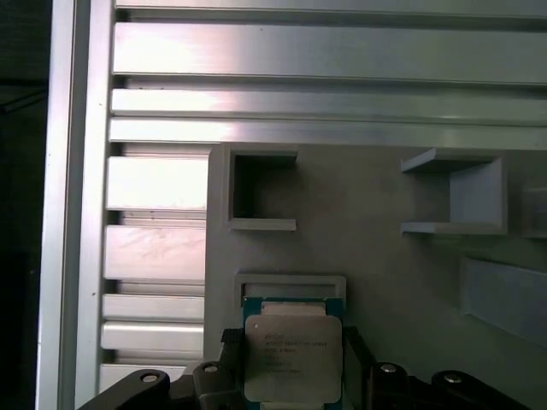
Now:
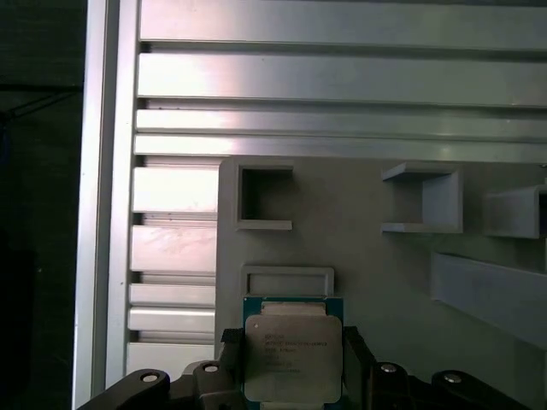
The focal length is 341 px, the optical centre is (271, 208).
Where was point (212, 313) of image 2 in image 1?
[200, 329]
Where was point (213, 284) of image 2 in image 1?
[201, 294]
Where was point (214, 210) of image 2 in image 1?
[204, 207]
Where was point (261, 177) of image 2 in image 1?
[259, 167]
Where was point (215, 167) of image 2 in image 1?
[205, 157]
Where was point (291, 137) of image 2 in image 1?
[294, 121]
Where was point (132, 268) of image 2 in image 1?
[106, 276]
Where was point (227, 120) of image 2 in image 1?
[219, 101]
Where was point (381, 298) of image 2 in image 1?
[401, 312]
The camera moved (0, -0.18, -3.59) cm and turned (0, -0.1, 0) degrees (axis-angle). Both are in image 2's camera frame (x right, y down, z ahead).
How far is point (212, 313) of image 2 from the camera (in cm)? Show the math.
Match in image 1: (200, 329)
Lens distortion: small
With the camera's turn undone = (200, 329) rotated by (0, 0.1, 0) degrees = (201, 329)
Disparity in y = 329 - 313 = 16 px
Pixels from centre = 329 - 208 = 121 px
Depth = (focal length * move down - pixels from centre * move ahead) / disparity = (341 * (-0.18) - 121 * (-3.59)) / 16 = (-61.38 - (-434.39)) / 16 = 373.01 / 16 = 23.3 cm
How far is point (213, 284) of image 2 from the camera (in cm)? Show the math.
Match in image 1: (201, 294)
Lens distortion: small
With the camera's turn undone = (201, 294) rotated by (0, 0.1, 0) degrees = (202, 294)
Disparity in x = 202 - 213 = -11 px
Pixels from centre = 202 - 271 = -69 px
Depth = (focal length * move right - pixels from centre * move ahead) / disparity = (341 * 0 - (-69) * (-3.59)) / (-11) = (0 - 247.71) / (-11) = -247.71 / (-11) = 22.5 cm
